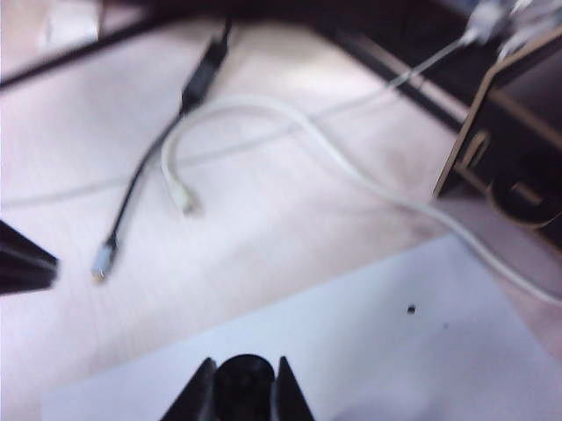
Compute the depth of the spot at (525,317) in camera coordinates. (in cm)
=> Its depth is about 25.6 cm.
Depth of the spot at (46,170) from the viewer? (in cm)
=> Close to 34.9 cm.
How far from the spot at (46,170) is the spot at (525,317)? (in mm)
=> Close to 386 mm.
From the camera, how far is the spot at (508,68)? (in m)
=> I'd say 0.217 m.
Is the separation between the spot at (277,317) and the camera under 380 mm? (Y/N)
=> Y
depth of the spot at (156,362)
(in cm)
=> Somewhere near 25.4 cm.
